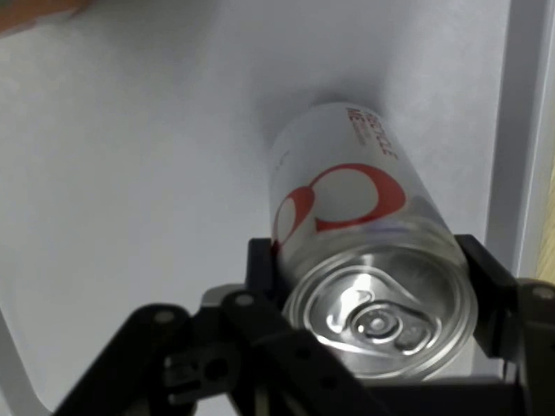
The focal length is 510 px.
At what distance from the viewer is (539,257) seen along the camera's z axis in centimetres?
27.1

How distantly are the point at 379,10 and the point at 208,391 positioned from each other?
0.170 meters

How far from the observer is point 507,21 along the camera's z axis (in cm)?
21.7

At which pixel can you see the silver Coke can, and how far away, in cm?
[336, 188], 15.9 cm

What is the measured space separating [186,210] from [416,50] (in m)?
0.131

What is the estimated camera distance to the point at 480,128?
0.238m

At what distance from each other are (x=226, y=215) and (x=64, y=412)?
176 mm

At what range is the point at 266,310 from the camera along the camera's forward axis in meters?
0.116

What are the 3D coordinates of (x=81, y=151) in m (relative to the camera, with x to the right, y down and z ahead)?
(-0.095, -0.027, 0.245)

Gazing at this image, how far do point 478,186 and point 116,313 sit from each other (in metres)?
0.204

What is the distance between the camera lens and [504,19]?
217mm

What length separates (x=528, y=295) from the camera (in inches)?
4.74

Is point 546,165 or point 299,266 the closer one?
point 299,266

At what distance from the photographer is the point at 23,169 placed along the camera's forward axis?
24.9 cm

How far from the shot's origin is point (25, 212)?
0.260 meters

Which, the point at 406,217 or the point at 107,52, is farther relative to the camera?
the point at 107,52

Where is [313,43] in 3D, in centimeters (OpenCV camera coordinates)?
(1.6, -7.1, 22.2)

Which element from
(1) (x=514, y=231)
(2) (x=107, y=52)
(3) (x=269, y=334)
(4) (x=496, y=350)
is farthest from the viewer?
(1) (x=514, y=231)
